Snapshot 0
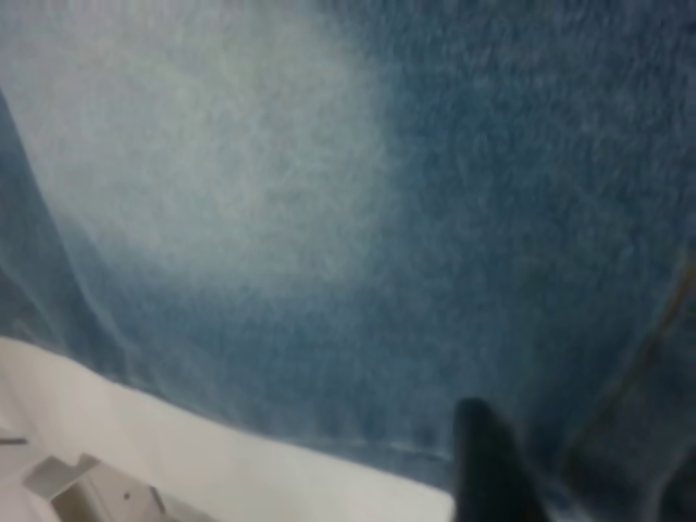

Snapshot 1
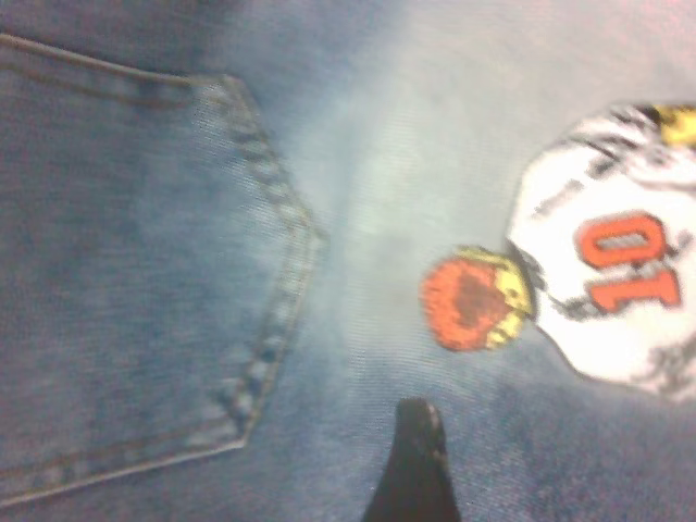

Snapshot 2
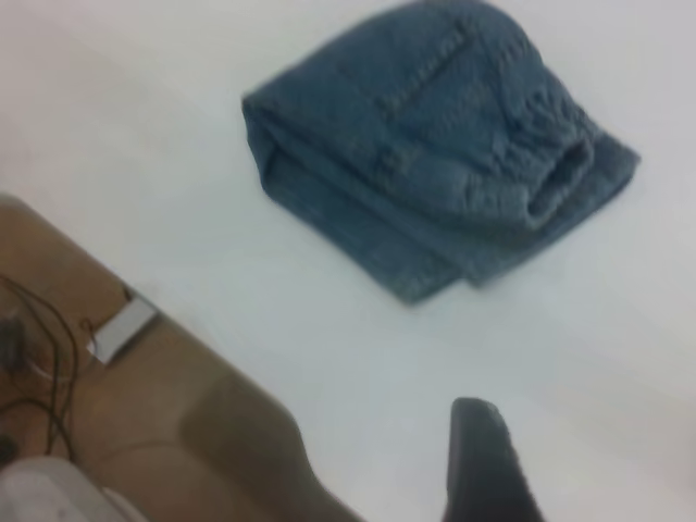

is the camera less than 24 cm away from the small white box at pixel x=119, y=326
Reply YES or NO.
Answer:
NO
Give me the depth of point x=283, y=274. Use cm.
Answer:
51.7 cm
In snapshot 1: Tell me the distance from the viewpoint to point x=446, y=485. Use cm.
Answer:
9.1 cm
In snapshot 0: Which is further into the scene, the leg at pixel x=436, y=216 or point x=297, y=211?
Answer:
Point x=297, y=211
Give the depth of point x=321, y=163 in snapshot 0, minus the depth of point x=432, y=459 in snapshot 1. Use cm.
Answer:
5.7 cm
